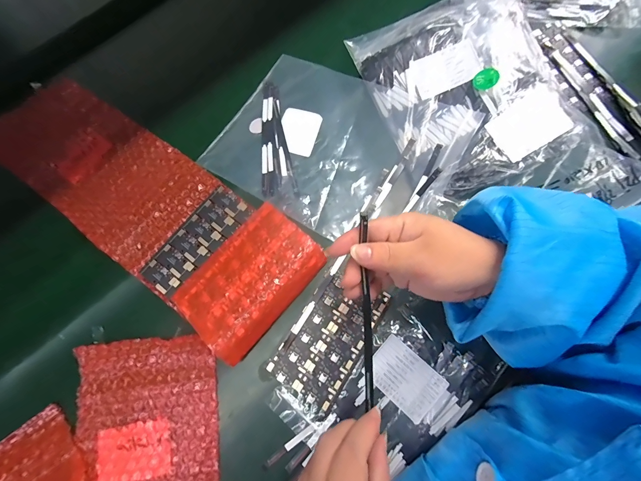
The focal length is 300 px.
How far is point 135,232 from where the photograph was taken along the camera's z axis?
1.121 feet

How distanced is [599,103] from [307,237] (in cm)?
39.7

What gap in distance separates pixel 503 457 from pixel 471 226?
165mm

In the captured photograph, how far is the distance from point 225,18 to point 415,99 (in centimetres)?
41.4

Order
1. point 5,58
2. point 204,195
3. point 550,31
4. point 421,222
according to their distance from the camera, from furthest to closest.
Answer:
1. point 5,58
2. point 550,31
3. point 204,195
4. point 421,222

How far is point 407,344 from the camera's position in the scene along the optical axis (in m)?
0.302

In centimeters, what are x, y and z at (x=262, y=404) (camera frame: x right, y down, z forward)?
(-5.8, 16.4, 29.6)

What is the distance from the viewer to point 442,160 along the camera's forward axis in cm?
32.3

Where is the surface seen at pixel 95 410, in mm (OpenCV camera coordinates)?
(-227, 171, 297)

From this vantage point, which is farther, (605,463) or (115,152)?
(115,152)

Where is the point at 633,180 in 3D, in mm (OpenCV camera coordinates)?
(326, -62, 308)

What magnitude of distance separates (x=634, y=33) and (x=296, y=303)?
0.558 metres

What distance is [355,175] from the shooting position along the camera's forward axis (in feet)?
1.165

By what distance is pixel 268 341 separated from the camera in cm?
31.2

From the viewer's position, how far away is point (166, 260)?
332mm

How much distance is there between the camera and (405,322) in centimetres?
31.0

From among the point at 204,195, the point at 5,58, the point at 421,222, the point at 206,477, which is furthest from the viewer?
the point at 5,58

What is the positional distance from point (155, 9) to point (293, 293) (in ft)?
1.900

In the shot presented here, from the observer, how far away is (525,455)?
0.617 feet

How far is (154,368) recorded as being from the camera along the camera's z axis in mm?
307

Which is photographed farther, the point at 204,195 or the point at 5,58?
the point at 5,58

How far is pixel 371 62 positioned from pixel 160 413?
46.1 cm

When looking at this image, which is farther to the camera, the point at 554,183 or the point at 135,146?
the point at 135,146
